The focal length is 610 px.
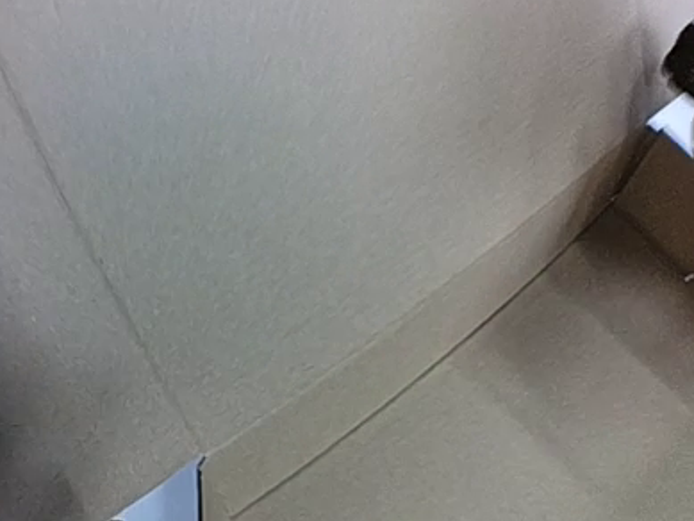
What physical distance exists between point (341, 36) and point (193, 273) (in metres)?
0.06

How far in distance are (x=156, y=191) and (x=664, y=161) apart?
0.26 metres

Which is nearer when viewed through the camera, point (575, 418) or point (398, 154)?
point (398, 154)

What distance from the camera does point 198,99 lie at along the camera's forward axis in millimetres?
116

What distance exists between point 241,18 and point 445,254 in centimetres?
11.1

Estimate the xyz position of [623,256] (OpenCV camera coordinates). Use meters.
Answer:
(0.149, -0.002, 0.306)

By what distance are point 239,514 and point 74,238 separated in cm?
14.8

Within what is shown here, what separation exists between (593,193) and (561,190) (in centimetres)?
4.7

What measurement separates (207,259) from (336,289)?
0.05m

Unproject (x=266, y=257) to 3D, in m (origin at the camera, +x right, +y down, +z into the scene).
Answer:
(-0.020, -0.001, 0.147)

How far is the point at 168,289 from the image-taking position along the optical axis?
0.13 meters

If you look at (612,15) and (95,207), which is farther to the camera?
(612,15)

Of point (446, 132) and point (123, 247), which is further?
point (446, 132)

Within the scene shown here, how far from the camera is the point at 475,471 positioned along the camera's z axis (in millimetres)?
238

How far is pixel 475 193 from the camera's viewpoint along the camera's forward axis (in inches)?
7.70

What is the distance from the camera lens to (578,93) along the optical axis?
0.21m

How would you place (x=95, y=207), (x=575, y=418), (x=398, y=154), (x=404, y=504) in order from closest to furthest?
1. (x=95, y=207)
2. (x=398, y=154)
3. (x=404, y=504)
4. (x=575, y=418)

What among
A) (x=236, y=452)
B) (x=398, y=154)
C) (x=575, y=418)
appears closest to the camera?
(x=398, y=154)

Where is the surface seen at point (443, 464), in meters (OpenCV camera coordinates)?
(0.041, 0.083, 0.238)

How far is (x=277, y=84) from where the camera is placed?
0.418 ft

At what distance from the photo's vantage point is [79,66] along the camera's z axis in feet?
0.32

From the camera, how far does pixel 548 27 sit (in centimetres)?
18.3

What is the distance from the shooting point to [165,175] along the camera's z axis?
0.388 feet
